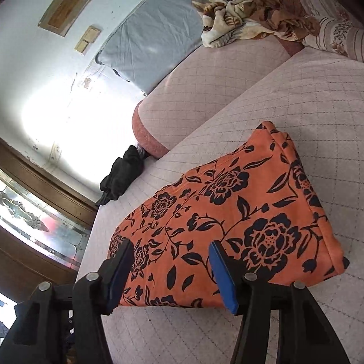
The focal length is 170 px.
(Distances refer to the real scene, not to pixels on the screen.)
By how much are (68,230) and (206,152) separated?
1153 mm

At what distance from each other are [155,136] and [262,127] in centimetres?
48.0

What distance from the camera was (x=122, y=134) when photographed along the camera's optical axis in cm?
98.8

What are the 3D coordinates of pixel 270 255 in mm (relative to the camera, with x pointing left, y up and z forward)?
(-86, -68, 138)

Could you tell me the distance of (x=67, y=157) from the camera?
1.104 m

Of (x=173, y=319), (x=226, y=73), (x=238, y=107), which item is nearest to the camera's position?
(x=173, y=319)

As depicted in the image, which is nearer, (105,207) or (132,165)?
(132,165)

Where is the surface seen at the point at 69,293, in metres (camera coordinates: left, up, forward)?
(0.053, -0.052, 0.056)

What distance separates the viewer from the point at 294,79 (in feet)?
0.989

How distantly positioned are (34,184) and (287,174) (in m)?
1.473

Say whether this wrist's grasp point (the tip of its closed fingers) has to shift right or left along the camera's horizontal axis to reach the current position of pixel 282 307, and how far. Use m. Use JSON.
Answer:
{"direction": "right", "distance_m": 0.059}

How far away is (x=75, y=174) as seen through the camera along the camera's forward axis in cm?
120.9

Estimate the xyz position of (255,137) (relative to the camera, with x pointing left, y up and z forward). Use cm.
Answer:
(-12.3, 7.6, 26.1)

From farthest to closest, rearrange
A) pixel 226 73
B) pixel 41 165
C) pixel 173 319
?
pixel 41 165
pixel 226 73
pixel 173 319

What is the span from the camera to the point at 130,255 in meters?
0.097

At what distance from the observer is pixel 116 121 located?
36.47 inches

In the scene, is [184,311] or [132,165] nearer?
[184,311]

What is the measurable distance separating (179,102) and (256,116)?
0.319 metres

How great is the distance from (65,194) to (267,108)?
55.05 inches

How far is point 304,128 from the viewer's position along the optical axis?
0.225 metres

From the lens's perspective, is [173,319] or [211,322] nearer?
[211,322]

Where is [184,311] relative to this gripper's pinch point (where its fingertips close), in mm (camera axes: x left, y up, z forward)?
(-15, -131, 65)

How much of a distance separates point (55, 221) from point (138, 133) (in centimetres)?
91.6

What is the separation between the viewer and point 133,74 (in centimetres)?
63.6

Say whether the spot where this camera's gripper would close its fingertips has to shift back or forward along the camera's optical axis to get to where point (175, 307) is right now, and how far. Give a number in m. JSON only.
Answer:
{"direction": "forward", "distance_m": 0.077}

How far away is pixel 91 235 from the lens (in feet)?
2.531

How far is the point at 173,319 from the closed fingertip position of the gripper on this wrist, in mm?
163
